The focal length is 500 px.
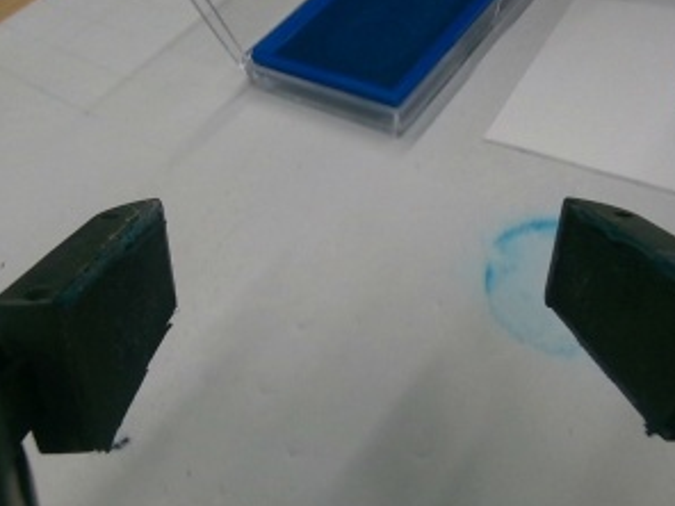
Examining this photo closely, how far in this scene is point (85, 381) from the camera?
7.0 centimetres

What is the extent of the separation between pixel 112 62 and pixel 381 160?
0.600 feet

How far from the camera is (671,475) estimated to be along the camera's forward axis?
122 mm

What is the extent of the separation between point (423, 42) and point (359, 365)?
0.145 m

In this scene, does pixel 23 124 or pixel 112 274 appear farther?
pixel 23 124

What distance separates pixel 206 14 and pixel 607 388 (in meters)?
0.284

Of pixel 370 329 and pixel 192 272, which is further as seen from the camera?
pixel 192 272

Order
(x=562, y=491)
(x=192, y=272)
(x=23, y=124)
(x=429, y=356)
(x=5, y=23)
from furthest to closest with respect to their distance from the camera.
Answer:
(x=5, y=23), (x=23, y=124), (x=192, y=272), (x=429, y=356), (x=562, y=491)

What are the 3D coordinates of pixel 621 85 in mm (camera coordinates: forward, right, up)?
(200, 115, 68)

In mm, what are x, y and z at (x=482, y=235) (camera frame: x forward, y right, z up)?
(172, 50, 6)

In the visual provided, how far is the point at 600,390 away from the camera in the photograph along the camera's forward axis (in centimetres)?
13.6

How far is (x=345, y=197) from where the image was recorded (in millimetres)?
194

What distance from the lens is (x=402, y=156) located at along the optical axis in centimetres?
20.1

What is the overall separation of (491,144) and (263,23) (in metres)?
0.155

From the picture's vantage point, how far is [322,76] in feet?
0.704

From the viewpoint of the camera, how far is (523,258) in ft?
0.538

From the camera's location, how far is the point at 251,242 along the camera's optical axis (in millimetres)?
189

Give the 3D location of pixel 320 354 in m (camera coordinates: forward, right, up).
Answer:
(0.158, -0.006, -0.032)

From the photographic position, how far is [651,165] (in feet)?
0.577

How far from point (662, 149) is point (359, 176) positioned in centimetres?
11.1

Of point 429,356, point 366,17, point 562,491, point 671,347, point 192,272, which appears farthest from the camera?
point 366,17

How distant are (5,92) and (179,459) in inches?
10.04
